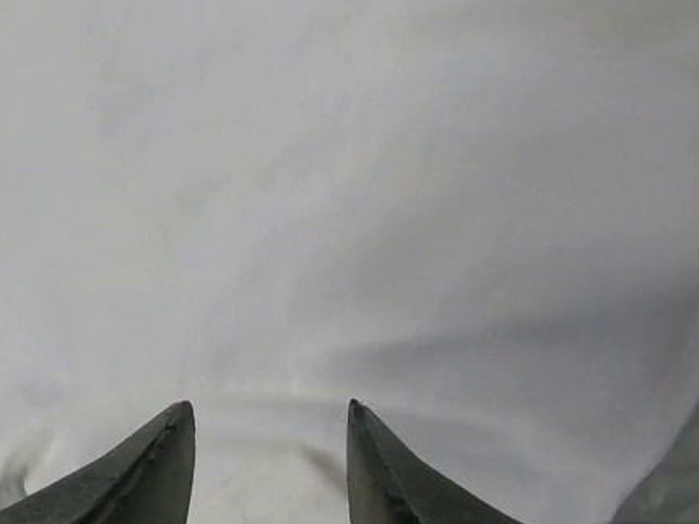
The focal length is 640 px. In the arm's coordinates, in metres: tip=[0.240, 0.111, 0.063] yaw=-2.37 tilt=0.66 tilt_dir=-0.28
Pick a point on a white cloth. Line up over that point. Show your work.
White cloth: pixel (478, 197)
Spot straight below the gripper: (338, 351)
Offset right in the picture ≈ 0.038 m
Offset up in the picture ≈ 0.048 m
Picture right, in the arm's axes = (cos(yaw), sin(yaw)) = (cos(-2.37), sin(-2.37)) = (-0.717, -0.697)
Picture up, in the arm's axes = (-sin(yaw), cos(yaw)) = (0.697, -0.717)
Move = offset right * picture right + offset up * picture up = 0.038 * (-0.717, -0.697) + 0.048 * (0.697, -0.717) = (0.006, -0.061) m
Target = tip + move = (0.240, 0.111) + (0.006, -0.061) = (0.246, 0.050) m
Length of the move = sqrt(0.006^2 + (-0.061)^2) = 0.061 m
Lined up before the move (within 0.02 m)? 0.061 >= 0.02, so no
